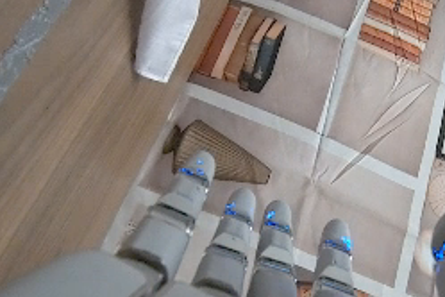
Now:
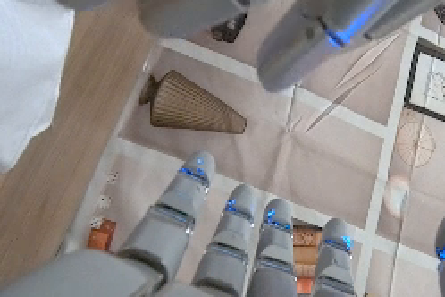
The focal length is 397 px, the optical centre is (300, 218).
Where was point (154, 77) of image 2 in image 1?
[179, 127]
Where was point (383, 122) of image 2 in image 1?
[413, 173]
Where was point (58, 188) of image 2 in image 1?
[72, 241]
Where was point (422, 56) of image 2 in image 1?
out of view
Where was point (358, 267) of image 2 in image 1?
out of view
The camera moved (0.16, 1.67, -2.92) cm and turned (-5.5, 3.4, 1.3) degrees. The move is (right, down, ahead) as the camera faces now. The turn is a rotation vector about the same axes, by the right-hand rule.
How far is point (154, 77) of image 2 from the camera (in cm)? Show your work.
In image 1: (179, 127)
Lens distortion: small, but non-square pixels can throw off triangulation
Estimated depth ≈ 51.2 cm
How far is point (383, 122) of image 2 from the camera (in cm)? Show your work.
In image 1: (413, 173)
Lens distortion: small, but non-square pixels can throw off triangulation
Estimated depth ≈ 58.5 cm
